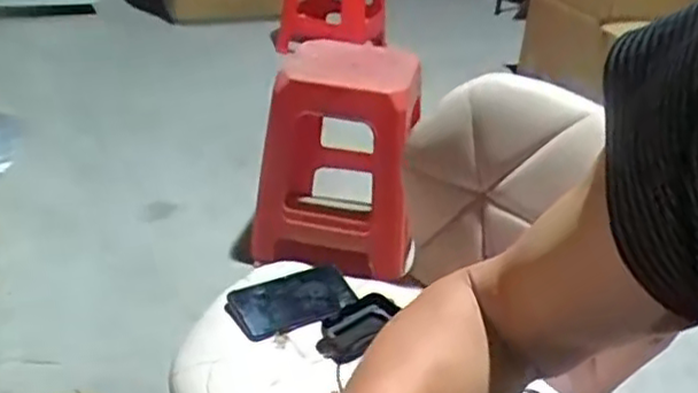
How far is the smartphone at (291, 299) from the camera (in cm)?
92.9
